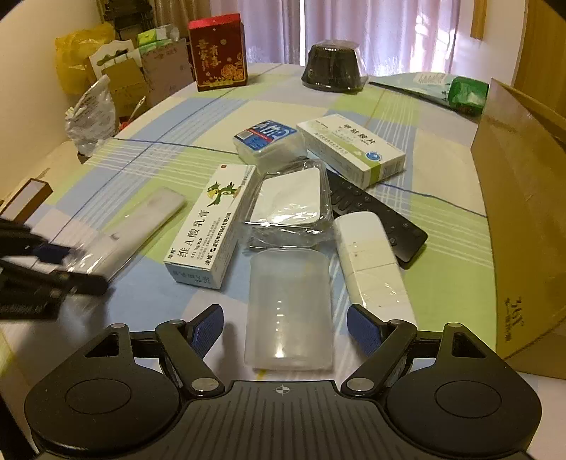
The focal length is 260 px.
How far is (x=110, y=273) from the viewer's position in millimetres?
191

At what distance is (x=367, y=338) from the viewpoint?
4.45 inches

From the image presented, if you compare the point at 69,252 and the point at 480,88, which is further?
the point at 480,88

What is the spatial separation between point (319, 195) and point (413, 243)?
0.279ft

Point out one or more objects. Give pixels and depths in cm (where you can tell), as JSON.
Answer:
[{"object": "white cylindrical tube", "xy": [371, 262], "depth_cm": 17.5}, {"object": "green packet", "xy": [466, 92], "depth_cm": 36.7}, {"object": "blue label", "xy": [266, 141], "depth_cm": 24.3}, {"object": "brown cardboard box", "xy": [523, 197]}, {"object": "black remote control", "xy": [396, 226], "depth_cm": 20.5}]

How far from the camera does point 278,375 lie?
0.15 m

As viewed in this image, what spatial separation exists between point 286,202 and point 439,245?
14.1 cm

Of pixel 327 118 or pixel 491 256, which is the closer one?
pixel 491 256

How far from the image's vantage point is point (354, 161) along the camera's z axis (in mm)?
250

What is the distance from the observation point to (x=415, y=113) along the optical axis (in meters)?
0.39

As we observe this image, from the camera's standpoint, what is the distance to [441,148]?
1.025 ft

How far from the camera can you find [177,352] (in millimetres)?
71

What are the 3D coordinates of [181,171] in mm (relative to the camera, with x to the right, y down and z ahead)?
(-120, -88, 292)

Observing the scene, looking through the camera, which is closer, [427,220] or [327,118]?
[427,220]

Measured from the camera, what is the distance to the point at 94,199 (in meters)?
0.27

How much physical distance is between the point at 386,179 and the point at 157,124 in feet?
1.25

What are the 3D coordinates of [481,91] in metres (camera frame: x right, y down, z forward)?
(0.400, -0.308, 0.350)

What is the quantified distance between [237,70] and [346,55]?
220 mm
